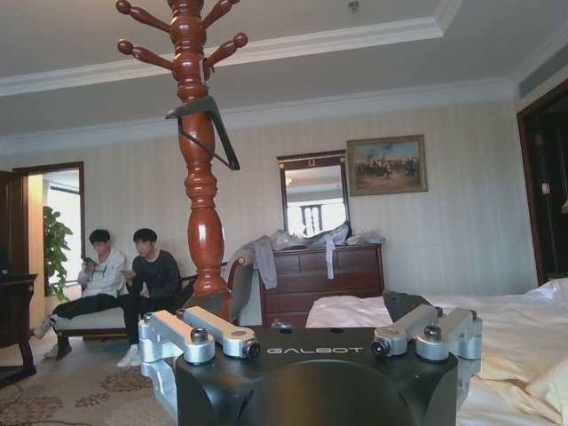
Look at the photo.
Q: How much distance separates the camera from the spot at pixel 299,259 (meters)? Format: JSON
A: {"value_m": 3.31}
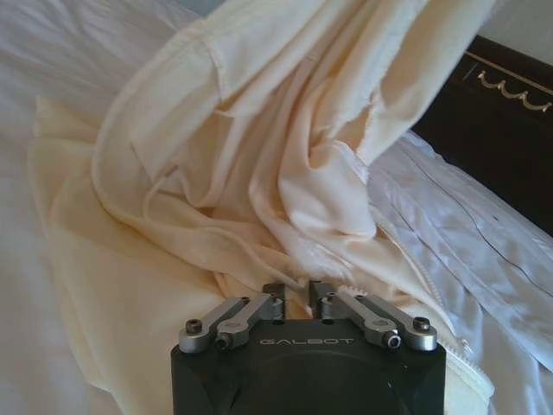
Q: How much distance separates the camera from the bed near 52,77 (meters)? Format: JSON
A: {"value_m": 0.35}
